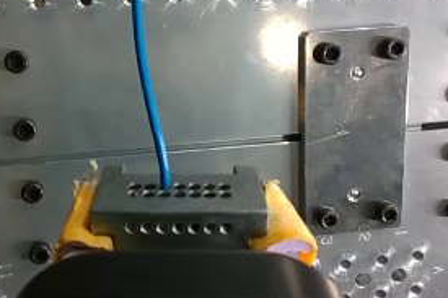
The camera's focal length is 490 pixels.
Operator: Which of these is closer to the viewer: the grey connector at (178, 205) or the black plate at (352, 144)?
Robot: The nearer to the camera, of the grey connector at (178, 205) and the black plate at (352, 144), is the grey connector.
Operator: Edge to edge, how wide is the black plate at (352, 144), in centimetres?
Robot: Width-wise, the black plate at (352, 144) comes in at 5 centimetres.
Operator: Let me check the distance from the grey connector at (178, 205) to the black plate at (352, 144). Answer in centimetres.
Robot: The Euclidean distance from the grey connector at (178, 205) to the black plate at (352, 144) measures 15 centimetres.
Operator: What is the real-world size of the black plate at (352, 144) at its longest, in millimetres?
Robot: The estimated length of the black plate at (352, 144) is 99 millimetres.
